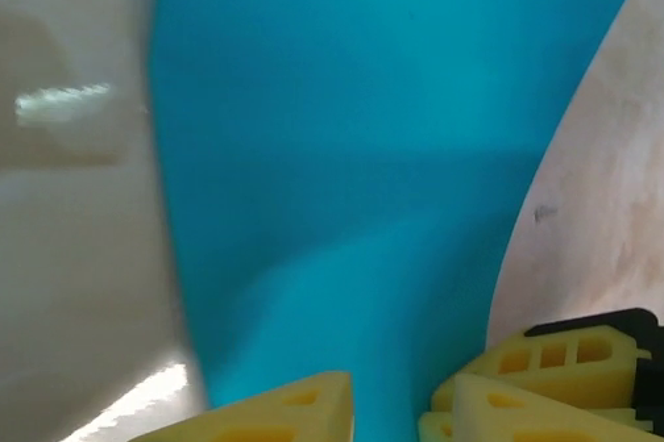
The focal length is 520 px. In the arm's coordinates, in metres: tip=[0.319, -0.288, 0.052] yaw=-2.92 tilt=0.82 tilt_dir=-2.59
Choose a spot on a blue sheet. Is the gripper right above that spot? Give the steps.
Blue sheet: pixel (372, 55)
Where the gripper would land: (290, 332)
Error right in the picture ≈ 0.024 m
Error up in the picture ≈ 0.062 m
Picture right, in the arm's axes = (cos(yaw), sin(yaw)) = (cos(-2.92), sin(-2.92)) = (-0.976, -0.220)
Picture up, in the arm's axes = (-sin(yaw), cos(yaw)) = (0.220, -0.976)
Move = error right × picture right + error up × picture up = 0.024 × (-0.976, -0.220) + 0.062 × (0.220, -0.976) = (-0.010, -0.066) m
Goal = tip + move = (0.319, -0.288) + (-0.010, -0.066) = (0.309, -0.354) m
Distance to move = √((-0.010)² + (-0.066)²) = 0.067 m
Lined up (within 0.02 m)? 0.067 ≥ 0.02, so no
